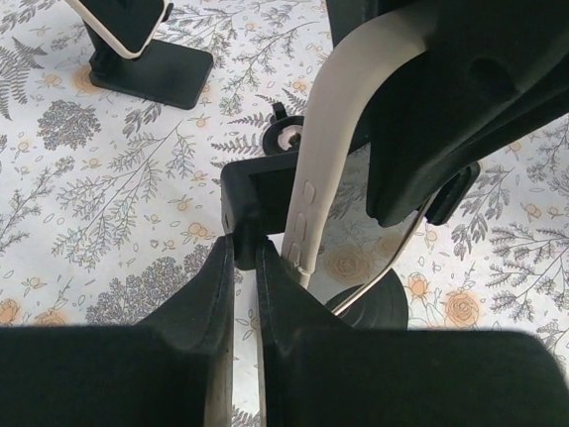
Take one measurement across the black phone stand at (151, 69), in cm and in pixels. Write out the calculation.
Actual size ≈ 11.4 cm
Opposite edges: (92, 55), (205, 83)
Size in the image = sqrt((205 - 92)^2 + (83 - 55)^2) = 116 px
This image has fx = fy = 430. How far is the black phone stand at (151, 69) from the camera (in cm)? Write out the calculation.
Depth = focal length * actual size / size in the image = 430 * 11.4 / 116 = 42.3 cm
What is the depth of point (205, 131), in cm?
41.3
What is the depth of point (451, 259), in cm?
36.4
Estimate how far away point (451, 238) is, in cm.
37.2
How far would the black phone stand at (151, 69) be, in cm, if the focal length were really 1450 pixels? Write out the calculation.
Depth = focal length * actual size / size in the image = 1450 * 11.4 / 116 = 142.5 cm
